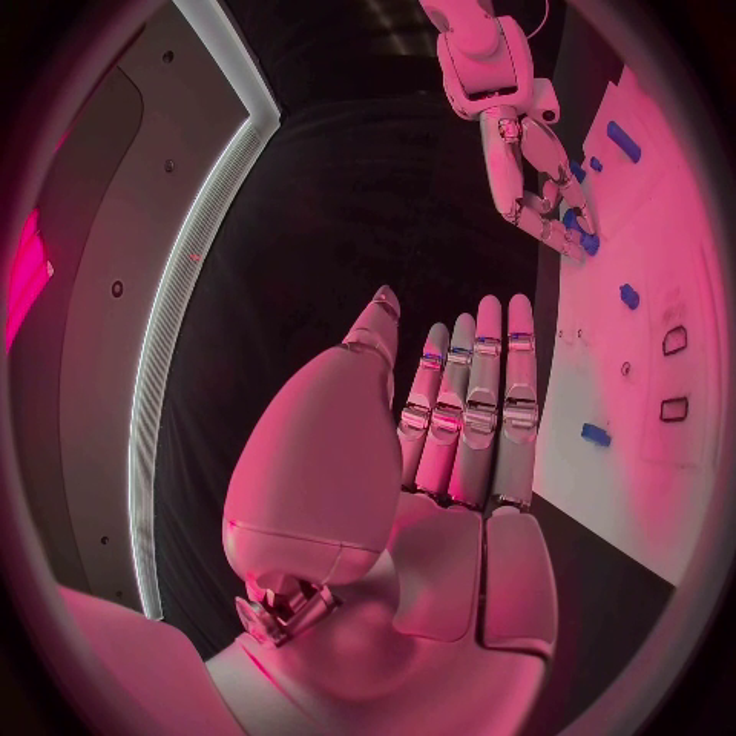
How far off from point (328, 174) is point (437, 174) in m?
0.434

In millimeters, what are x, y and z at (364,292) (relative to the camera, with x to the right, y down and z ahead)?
(-20, -168, 558)

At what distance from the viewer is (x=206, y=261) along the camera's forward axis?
0.922 metres

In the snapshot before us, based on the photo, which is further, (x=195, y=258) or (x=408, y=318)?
(x=195, y=258)

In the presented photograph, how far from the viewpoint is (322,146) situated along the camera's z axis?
76.8 cm

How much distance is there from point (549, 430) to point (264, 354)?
2.358 ft

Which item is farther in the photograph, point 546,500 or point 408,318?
point 408,318

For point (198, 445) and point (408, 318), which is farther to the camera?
point (198, 445)

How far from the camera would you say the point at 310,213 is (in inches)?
26.95

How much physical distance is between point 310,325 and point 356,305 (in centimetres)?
14.5

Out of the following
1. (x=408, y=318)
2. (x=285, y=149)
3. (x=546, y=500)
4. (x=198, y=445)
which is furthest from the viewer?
(x=285, y=149)

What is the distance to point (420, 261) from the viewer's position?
1.723 feet

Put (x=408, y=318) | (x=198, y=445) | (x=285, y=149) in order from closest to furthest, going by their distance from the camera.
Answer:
(x=408, y=318) → (x=198, y=445) → (x=285, y=149)

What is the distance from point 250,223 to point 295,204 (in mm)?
284

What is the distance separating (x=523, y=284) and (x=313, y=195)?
2.547 feet

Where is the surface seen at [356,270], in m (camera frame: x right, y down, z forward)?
(-0.043, -0.226, 0.577)

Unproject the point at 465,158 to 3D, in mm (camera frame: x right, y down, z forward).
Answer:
(326, -584, 542)

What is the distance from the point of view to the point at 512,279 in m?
0.445

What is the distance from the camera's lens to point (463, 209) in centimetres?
51.4

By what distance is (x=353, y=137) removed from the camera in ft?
2.348

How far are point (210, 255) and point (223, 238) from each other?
113mm

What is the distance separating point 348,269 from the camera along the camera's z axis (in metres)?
0.586

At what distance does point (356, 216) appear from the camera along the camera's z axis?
61.4 cm
